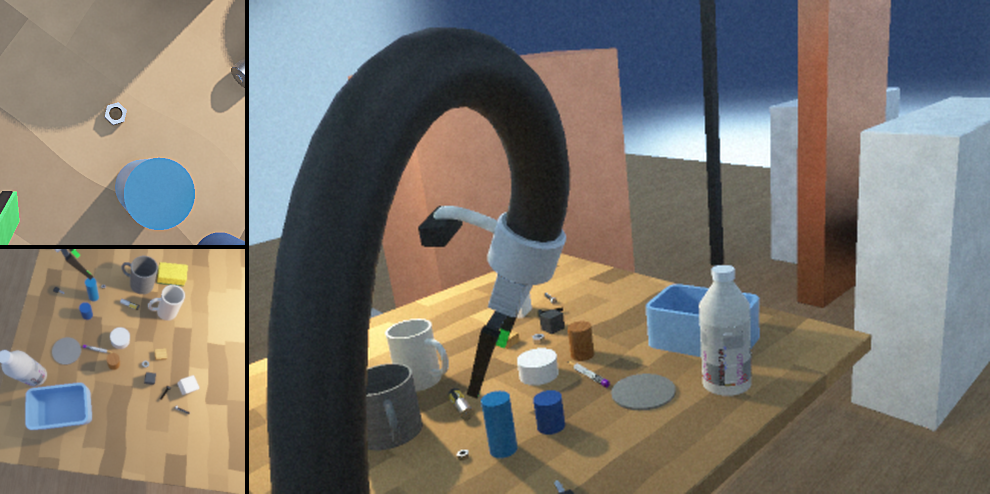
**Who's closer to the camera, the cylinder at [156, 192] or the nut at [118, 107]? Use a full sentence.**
Comparing the cylinder at [156, 192] with the nut at [118, 107], the nearer to the camera is the cylinder.

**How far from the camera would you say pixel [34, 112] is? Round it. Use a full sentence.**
The distance between the lens and pixel [34, 112] is 29cm.

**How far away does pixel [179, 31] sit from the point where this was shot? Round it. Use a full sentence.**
Along the camera's viewing axis, pixel [179, 31] is 31cm out.

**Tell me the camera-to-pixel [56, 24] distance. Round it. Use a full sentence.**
Relative to the camera, pixel [56, 24] sits at a depth of 30cm.

